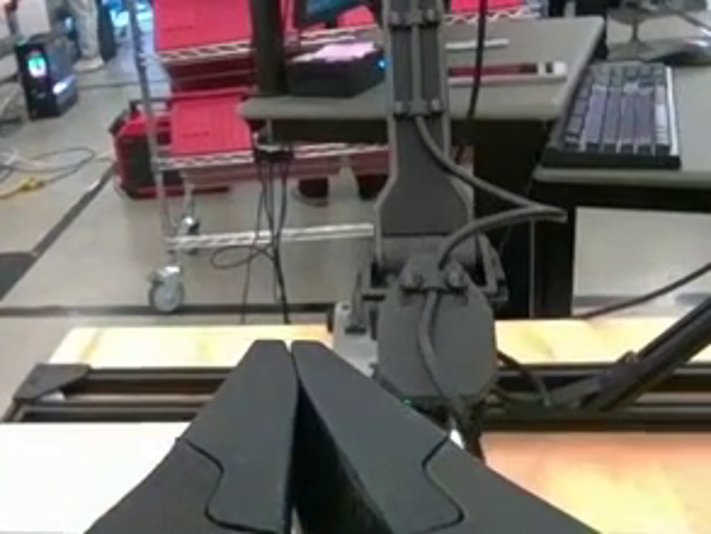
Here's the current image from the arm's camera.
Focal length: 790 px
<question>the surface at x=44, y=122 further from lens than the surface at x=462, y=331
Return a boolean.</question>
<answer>true</answer>
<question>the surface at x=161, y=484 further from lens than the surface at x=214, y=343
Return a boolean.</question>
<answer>false</answer>
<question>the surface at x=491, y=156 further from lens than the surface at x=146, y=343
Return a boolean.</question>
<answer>true</answer>
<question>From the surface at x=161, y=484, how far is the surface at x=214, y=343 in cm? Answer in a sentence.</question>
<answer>distance from the surface at x=161, y=484 to the surface at x=214, y=343 is roughly 77.1 centimetres</answer>
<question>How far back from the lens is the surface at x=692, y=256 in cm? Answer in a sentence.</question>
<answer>The surface at x=692, y=256 appears at a camera distance of 275.9 centimetres.</answer>
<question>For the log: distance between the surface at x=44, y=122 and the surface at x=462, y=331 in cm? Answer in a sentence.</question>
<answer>The vector from the surface at x=44, y=122 to the surface at x=462, y=331 has a length of 503.5 centimetres.</answer>
